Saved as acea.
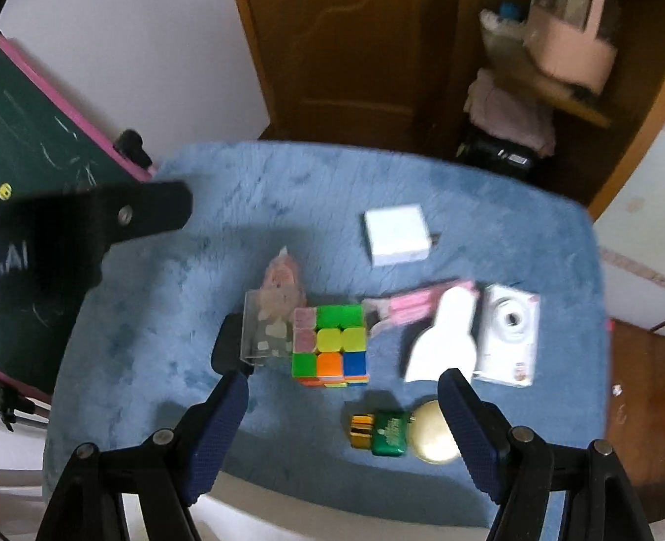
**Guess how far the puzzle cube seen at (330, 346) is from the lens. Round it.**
Around 8 inches.

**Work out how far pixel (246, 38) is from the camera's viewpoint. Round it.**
Around 38 inches.

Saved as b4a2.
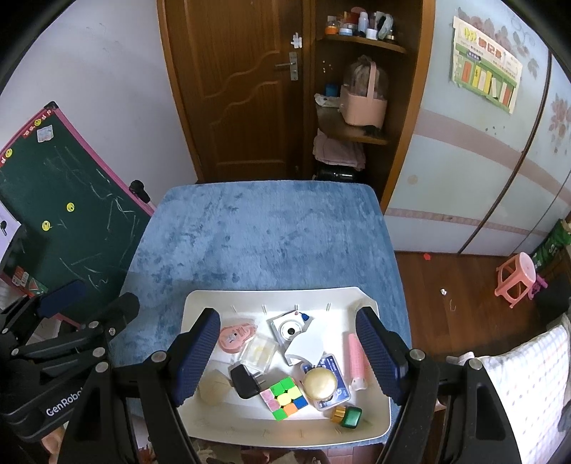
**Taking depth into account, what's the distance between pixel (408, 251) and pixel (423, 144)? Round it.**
Around 30 inches.

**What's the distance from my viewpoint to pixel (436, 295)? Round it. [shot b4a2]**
Around 43 inches.

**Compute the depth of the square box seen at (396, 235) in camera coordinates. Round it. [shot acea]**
Around 11 inches.

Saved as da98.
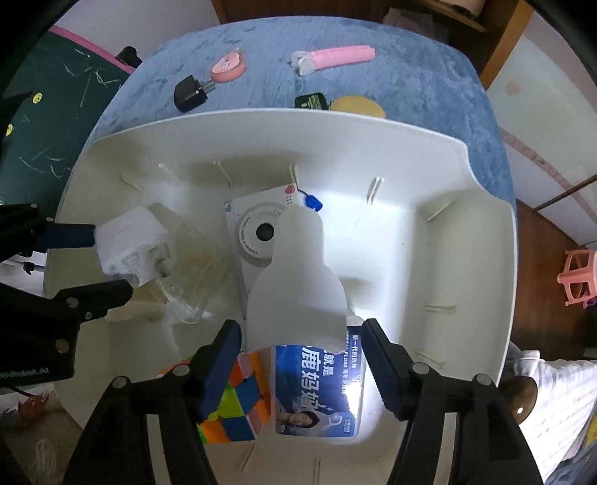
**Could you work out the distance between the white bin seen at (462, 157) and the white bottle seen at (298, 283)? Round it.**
Around 5 inches.

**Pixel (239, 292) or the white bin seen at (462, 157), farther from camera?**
Pixel (239, 292).

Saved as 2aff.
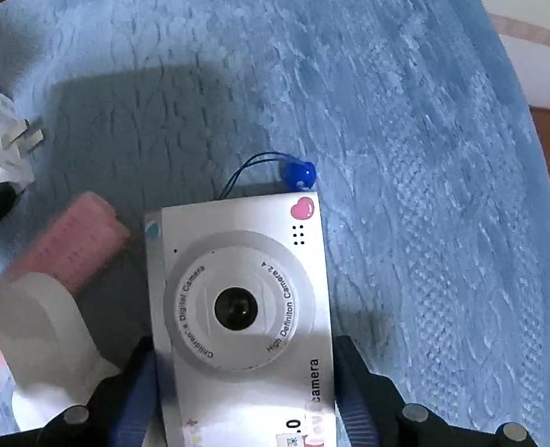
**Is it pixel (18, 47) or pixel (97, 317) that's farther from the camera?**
Pixel (18, 47).

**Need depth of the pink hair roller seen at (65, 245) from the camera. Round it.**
Around 4 inches.

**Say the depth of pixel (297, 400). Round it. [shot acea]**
Around 10 inches.

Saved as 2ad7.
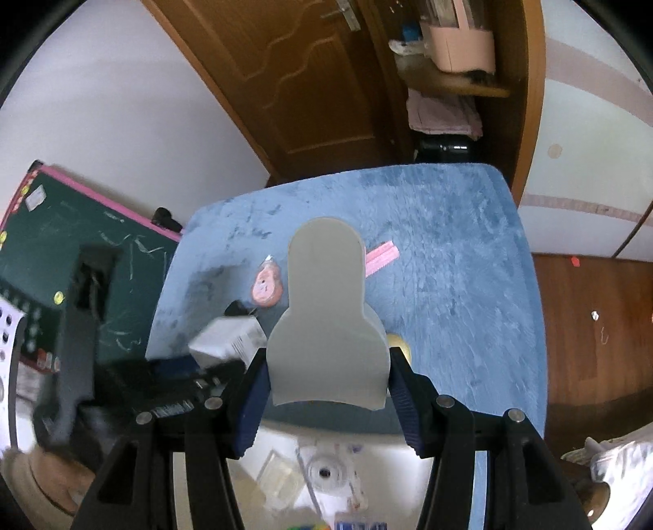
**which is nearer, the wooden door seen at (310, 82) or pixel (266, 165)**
The wooden door seen at (310, 82).

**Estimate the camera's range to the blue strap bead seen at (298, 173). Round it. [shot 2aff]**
Around 5 inches.

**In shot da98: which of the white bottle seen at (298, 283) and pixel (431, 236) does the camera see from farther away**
Pixel (431, 236).

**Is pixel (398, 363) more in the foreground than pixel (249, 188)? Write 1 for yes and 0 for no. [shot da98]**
1

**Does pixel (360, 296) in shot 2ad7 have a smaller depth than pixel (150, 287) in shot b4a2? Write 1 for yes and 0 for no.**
1

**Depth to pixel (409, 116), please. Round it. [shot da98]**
Around 7 inches.

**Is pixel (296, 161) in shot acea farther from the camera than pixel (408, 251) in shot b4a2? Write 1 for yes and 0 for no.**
0

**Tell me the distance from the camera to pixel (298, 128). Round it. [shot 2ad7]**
Around 46 inches.

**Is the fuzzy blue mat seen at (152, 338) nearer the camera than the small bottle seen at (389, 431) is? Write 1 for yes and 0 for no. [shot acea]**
0

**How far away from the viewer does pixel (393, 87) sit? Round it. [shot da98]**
Around 7 inches.

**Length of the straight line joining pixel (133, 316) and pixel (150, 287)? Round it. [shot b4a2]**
Around 15 inches.

